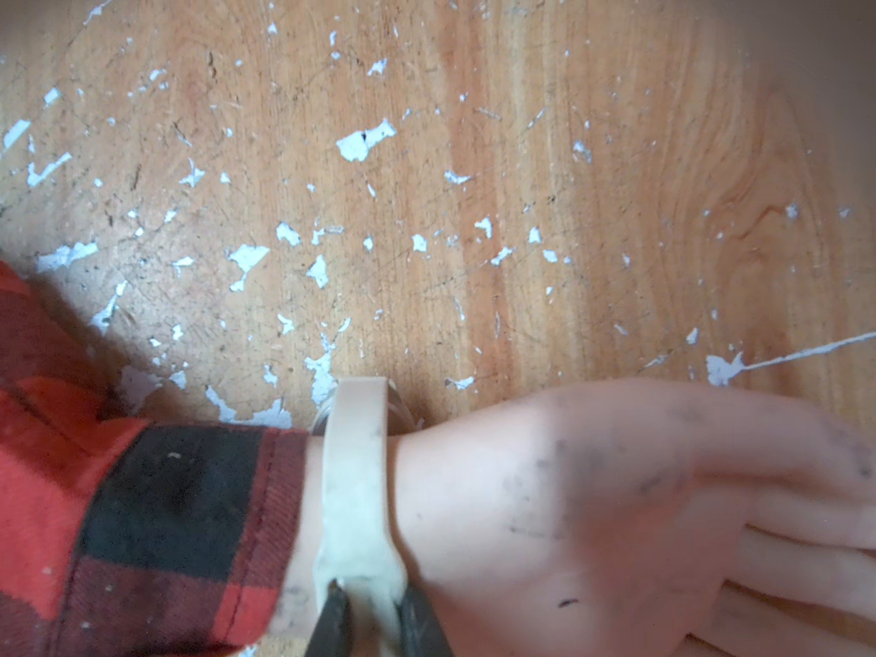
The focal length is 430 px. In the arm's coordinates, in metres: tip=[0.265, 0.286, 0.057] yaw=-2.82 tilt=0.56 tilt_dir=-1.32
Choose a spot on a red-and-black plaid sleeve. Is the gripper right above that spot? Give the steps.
Red-and-black plaid sleeve: pixel (66, 548)
Where the gripper would land: (379, 614)
Gap right in the picture ≈ -0.066 m
Gap up in the picture ≈ 0.015 m
Picture right, in the arm's axes = (cos(yaw), sin(yaw)) = (cos(-2.82), sin(-2.82)) = (-0.949, -0.316)
Picture up, in the arm's axes = (-sin(yaw), cos(yaw)) = (0.316, -0.949)
Move = gap right · picture right + gap up · picture up = -0.066 · (-0.949, -0.316) + 0.015 · (0.316, -0.949) = (0.067, 0.007) m
Goal = tip + move = (0.265, 0.286) + (0.067, 0.007) = (0.332, 0.293) m
Length of the move = √(0.067² + 0.007²) = 0.067 m
Lined up (within 0.02 m)? 0.067 ≥ 0.02, so no
